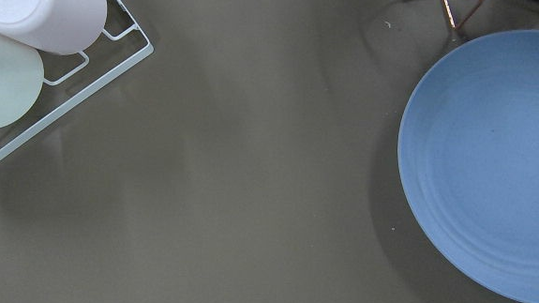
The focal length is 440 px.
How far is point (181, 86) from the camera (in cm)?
41.6
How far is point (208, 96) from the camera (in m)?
0.412
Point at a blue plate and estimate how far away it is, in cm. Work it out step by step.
Location: (483, 172)
Edge pixels: (468, 41), (468, 276)
Size in the image = 276 - 41 = 235 px
Actual size: about 19.5 cm
Depth = focal length * actual size / size in the image = 440 * 19.5 / 235 = 36.5 cm
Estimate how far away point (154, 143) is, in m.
0.407
